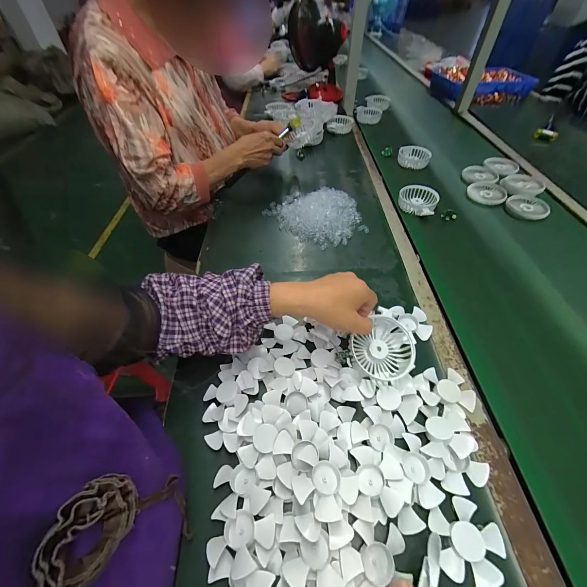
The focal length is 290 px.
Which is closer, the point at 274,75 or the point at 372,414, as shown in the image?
the point at 372,414

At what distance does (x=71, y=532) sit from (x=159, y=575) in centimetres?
12.8

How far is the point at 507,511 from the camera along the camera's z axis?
321mm

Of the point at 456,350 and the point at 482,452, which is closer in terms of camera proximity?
the point at 482,452

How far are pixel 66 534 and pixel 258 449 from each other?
0.621 feet

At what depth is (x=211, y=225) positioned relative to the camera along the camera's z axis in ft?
2.54

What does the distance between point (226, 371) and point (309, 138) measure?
701mm

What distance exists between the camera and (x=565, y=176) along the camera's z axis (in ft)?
3.92

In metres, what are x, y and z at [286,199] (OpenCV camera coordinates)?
(-0.017, -0.246, 0.748)

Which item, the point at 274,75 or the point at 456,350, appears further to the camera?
the point at 274,75

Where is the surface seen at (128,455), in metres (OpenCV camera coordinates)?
(-0.144, 0.141, 0.249)

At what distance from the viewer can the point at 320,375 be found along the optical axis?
0.42 meters

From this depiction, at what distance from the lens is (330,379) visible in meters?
0.41

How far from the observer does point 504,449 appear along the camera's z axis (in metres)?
0.36

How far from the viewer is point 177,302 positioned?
35.8cm

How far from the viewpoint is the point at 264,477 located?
0.33 metres

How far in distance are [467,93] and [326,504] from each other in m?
1.53

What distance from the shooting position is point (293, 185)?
36.40 inches

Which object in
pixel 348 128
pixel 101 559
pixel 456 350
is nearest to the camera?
pixel 101 559

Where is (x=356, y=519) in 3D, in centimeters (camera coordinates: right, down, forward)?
(6.7, 23.7, 30.0)

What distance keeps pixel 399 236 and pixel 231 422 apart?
1.629ft

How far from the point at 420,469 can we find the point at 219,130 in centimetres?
86.0

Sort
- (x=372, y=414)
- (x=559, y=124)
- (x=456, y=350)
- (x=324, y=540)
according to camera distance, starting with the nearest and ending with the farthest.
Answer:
(x=324, y=540)
(x=372, y=414)
(x=456, y=350)
(x=559, y=124)
